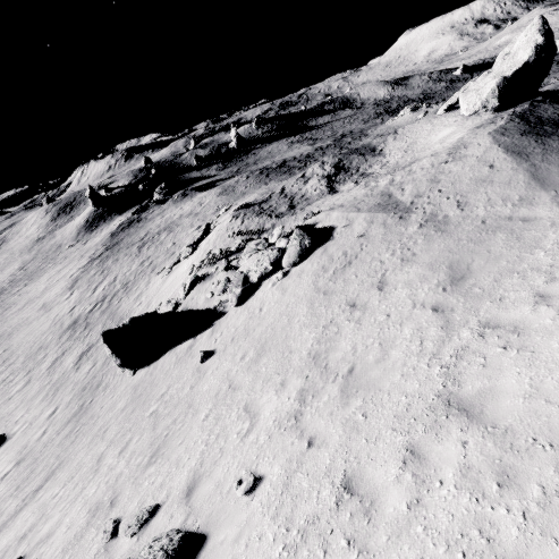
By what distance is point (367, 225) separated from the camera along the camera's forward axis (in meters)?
14.1

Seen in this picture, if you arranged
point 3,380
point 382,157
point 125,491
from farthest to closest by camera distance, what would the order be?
point 3,380
point 382,157
point 125,491

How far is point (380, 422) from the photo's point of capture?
21.0ft

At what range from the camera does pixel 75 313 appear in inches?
1275

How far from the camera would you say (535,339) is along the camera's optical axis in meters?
6.03

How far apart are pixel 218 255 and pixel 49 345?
1819 cm

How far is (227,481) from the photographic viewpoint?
23.9ft

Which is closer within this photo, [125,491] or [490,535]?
[490,535]

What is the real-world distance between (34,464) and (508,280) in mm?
18280

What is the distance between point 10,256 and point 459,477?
94002 mm

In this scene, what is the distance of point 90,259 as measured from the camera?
4813cm

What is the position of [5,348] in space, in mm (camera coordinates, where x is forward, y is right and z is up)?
(33826, -25505, -6502)

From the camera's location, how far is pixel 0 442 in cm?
1901

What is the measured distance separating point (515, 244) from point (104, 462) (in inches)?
526

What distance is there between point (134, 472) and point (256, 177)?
41.4m

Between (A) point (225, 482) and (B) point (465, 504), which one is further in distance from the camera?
(A) point (225, 482)

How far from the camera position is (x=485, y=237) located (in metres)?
9.95

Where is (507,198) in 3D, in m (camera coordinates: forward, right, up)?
(10.91, 6.81, 2.38)

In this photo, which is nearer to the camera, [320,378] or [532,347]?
[532,347]

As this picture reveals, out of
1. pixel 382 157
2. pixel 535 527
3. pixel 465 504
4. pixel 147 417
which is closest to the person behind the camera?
pixel 535 527

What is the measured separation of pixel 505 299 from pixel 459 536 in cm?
510

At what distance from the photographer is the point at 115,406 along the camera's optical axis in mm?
14796

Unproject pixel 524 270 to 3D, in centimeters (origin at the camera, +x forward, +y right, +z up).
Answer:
(813, 553, 19)
